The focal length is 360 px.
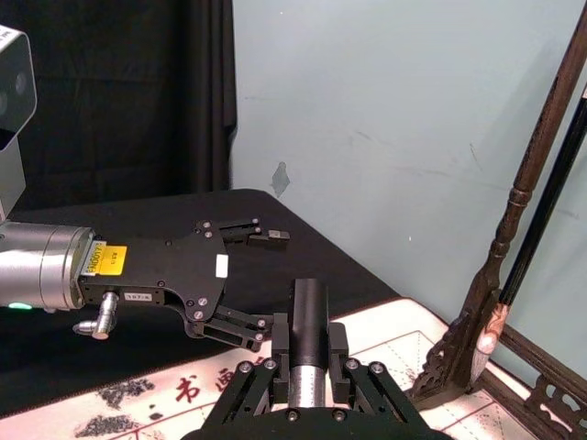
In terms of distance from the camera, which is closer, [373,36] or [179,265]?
[179,265]

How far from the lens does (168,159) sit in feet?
2.818

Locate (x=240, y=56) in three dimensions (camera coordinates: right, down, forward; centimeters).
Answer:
(-11.2, -36.3, 79.6)

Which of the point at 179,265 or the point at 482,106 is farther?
the point at 482,106

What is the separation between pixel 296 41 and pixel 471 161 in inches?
14.94

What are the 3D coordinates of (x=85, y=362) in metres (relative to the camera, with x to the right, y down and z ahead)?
(-0.190, 0.132, 0.331)

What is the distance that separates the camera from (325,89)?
0.562 meters

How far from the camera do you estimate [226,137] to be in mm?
890

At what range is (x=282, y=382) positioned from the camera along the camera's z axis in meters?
0.142

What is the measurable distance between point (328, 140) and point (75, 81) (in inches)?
19.76

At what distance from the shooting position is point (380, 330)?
0.404 m

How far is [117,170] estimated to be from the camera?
0.791 meters

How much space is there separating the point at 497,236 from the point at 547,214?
0.145 ft

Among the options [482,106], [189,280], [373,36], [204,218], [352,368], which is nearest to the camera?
[352,368]

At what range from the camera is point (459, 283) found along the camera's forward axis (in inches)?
15.98

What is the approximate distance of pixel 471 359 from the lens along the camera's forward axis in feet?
0.925

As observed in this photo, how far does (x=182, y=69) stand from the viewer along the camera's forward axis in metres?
0.803

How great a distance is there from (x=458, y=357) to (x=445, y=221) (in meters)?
0.166

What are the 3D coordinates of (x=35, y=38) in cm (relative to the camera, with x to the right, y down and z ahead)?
(-44.4, -31.5, 62.2)

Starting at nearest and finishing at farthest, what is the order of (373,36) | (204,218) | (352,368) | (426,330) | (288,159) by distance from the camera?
1. (352,368)
2. (426,330)
3. (373,36)
4. (204,218)
5. (288,159)

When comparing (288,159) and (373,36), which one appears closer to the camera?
(373,36)

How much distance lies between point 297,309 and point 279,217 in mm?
496

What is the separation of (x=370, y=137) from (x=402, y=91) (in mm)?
76
